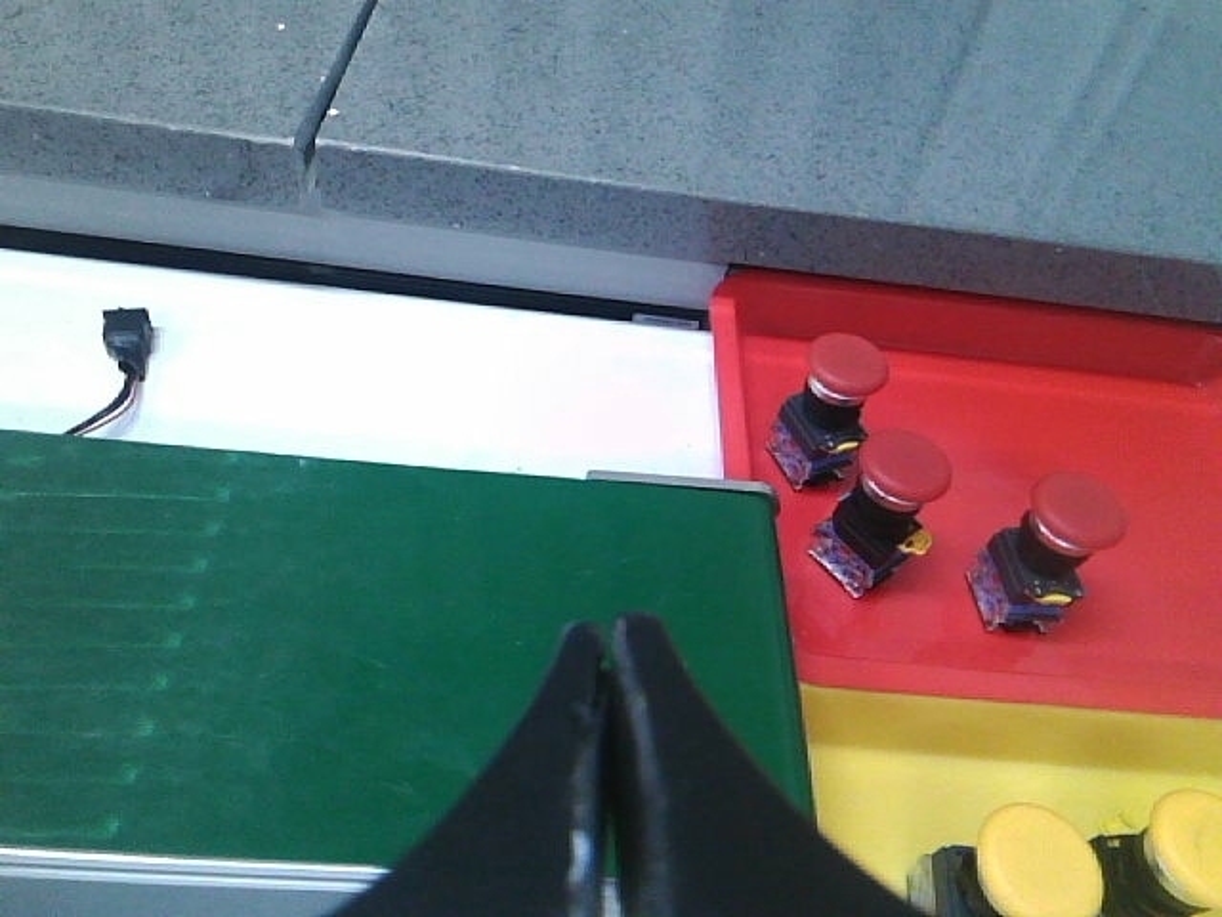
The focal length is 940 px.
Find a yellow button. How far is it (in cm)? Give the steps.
Pixel: (1037, 868)
Opposite edges: (978, 860), (1096, 860)
Apparent size = 1096 - 978 = 118 px
Physical size ≈ 3.6 cm
Distance from the camera = focal length * physical size / apparent size = 940 * 3.6 / 118 = 28.7 cm
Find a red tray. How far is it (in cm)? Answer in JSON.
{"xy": [1028, 390], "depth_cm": 53.9}
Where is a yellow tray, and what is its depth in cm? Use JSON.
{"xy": [909, 768], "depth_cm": 37.9}
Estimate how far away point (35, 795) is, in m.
0.271
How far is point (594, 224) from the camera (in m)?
0.481
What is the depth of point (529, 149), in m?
0.473
